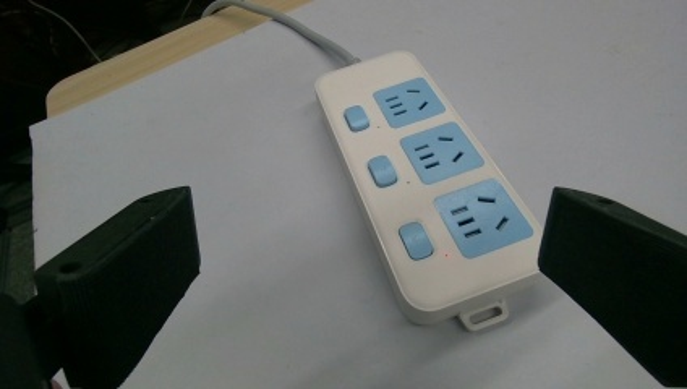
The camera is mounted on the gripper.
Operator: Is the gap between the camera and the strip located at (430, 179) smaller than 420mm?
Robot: yes
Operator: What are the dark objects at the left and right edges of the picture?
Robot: Gripper fingers
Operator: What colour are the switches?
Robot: The switches are light blue.
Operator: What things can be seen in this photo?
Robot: A power strip with a cable, a table with a pale covering, and two dark gripper fingers are in view.
